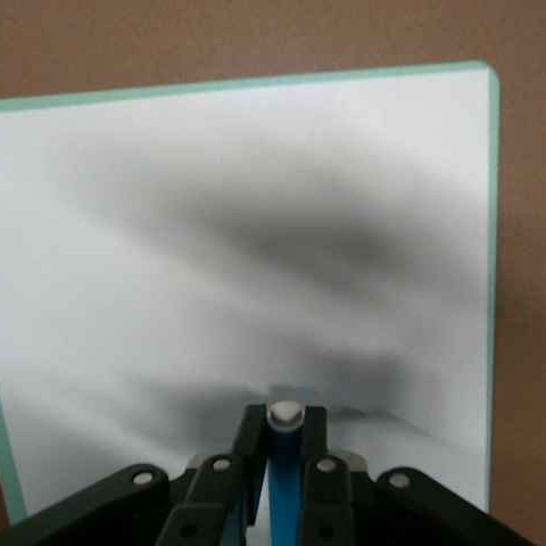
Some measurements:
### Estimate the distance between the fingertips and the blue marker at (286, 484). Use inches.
~0.7 in.

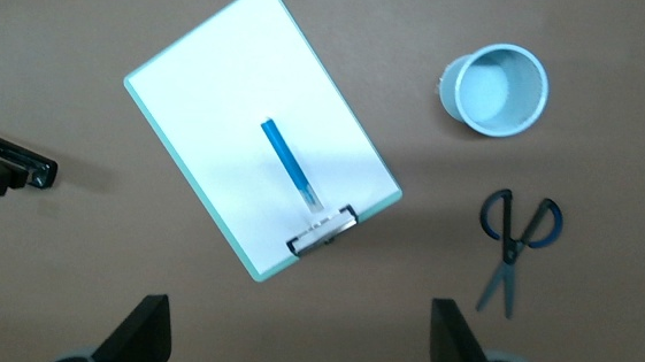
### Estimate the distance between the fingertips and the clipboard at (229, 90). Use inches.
~16.6 in.

